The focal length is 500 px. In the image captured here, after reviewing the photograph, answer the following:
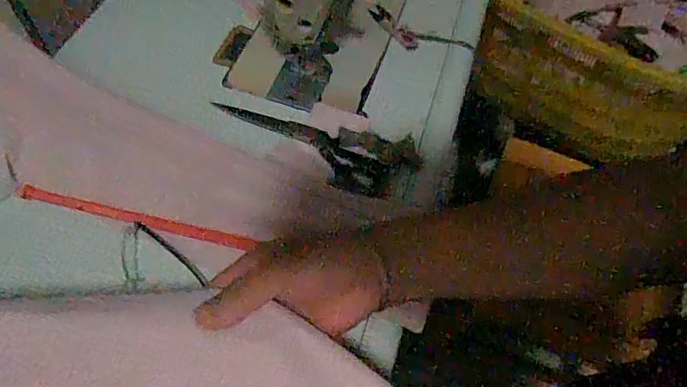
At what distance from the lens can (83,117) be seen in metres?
0.535

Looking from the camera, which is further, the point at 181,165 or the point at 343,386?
the point at 181,165

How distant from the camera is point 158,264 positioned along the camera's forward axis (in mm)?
491

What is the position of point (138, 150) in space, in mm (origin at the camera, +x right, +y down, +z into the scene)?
(-217, -45, 531)

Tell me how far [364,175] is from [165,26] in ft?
1.057

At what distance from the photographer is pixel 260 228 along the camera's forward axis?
50.6 centimetres

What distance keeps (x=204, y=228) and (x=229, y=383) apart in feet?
0.682

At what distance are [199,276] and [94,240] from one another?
4.49 inches

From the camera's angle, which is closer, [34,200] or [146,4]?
[34,200]

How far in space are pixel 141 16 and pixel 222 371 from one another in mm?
472

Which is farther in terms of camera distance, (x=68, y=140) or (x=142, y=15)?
(x=142, y=15)

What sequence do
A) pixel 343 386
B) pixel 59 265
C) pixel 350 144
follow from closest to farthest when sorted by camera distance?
pixel 343 386, pixel 59 265, pixel 350 144

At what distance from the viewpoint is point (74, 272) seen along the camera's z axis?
0.486m

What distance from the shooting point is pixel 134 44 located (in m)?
0.632

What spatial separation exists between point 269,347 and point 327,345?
39 millimetres

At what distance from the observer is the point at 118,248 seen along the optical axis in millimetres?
493

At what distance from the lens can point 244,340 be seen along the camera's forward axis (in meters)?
0.330

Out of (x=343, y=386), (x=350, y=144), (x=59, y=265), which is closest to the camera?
(x=343, y=386)

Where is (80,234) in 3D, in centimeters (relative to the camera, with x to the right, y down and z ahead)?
(-26.3, 4.1, 50.3)

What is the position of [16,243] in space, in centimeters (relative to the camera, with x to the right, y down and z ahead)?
(-32.4, 5.0, 49.8)

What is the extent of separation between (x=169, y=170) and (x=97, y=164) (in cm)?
7.6

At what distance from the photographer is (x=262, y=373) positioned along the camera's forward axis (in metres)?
0.333

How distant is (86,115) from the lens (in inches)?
21.08
